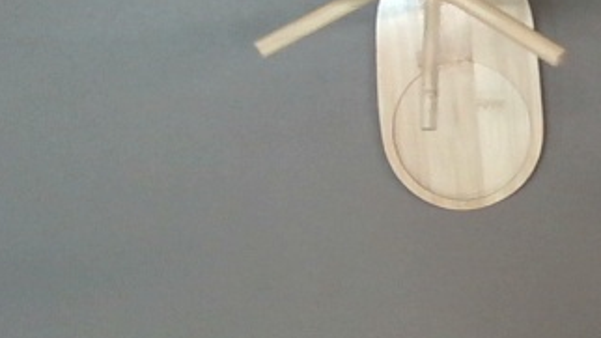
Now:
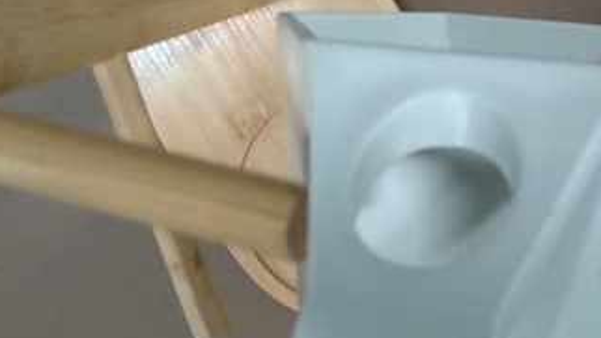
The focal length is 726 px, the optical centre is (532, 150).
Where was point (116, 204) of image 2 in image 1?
[511, 34]
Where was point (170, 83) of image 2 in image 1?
[398, 22]
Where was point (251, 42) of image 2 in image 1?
[450, 19]
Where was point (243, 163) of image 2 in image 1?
[413, 81]
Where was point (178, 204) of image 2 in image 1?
[529, 40]
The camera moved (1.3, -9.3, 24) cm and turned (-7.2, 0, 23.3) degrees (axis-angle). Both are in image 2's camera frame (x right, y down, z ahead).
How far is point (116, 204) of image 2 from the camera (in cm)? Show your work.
Same point in image 1: (511, 34)
Lens distortion: small
With the camera's turn undone = (511, 34) rotated by (7.2, 0, -23.3) degrees = (446, -41)
Parallax in x = 446 − 116 = 330 px
Pixels from centre = 446 − 532 = -86 px
Depth = (focal length × move right − pixels from centre × move ahead) ÷ parallax = (726 × 1.3 − (-86) × 24) ÷ 330 = (943.8 − (-2064)) ÷ 330 = 3007.8 ÷ 330 = 9.1 cm
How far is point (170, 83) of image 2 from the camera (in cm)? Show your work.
Same point in image 1: (398, 22)
Lens distortion: small
With the camera's turn undone = (398, 22) rotated by (7.2, 0, -23.3) degrees = (335, -6)
Parallax in x = 335 − 170 = 165 px
Pixels from centre = 335 − 532 = -197 px
Depth = (focal length × move right − pixels from centre × move ahead) ÷ parallax = (726 × 1.3 − (-197) × 24) ÷ 165 = (943.8 − (-4728)) ÷ 165 = 5671.8 ÷ 165 = 34.4 cm
